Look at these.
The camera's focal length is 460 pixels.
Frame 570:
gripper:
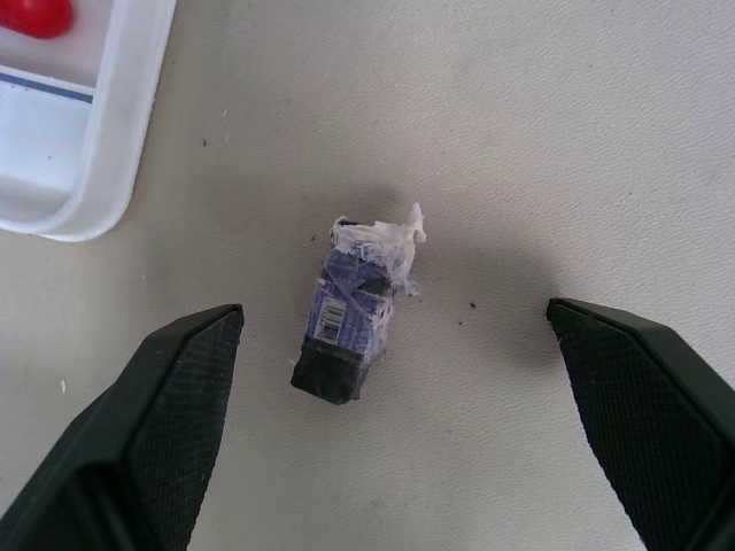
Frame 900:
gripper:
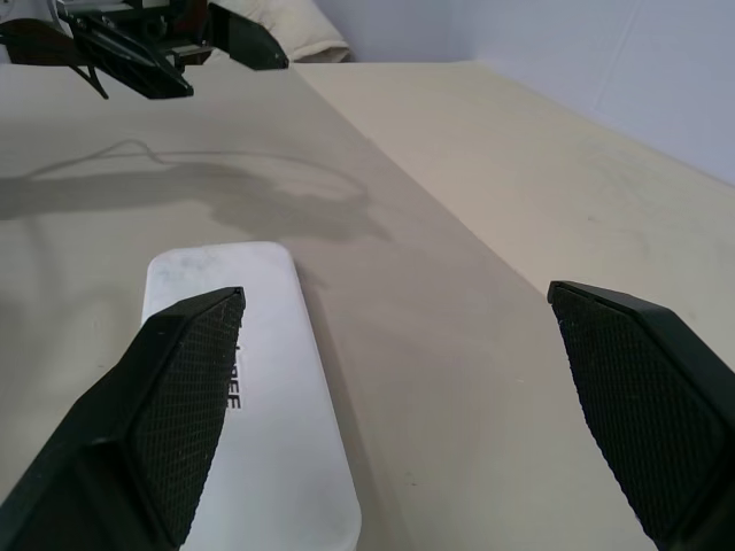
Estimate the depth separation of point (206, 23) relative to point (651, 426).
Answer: 22 centimetres
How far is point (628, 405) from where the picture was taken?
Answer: 7 centimetres
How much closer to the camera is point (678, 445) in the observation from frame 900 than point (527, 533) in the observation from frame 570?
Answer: 4 centimetres
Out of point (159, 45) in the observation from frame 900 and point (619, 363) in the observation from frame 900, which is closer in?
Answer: Point (619, 363) in the observation from frame 900
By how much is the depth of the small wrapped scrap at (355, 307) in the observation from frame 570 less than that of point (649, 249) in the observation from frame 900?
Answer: 37 centimetres
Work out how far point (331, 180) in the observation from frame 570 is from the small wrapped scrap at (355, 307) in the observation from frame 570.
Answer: 3 centimetres
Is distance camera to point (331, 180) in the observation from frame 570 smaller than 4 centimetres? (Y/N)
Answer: N
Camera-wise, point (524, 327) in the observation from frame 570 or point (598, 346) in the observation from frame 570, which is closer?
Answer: Point (598, 346) in the observation from frame 570
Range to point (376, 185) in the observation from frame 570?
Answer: 11 centimetres
